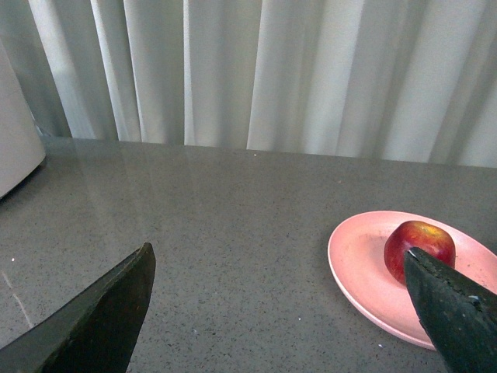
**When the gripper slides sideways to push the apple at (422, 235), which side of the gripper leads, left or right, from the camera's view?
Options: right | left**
right

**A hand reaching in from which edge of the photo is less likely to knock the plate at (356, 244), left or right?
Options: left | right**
left

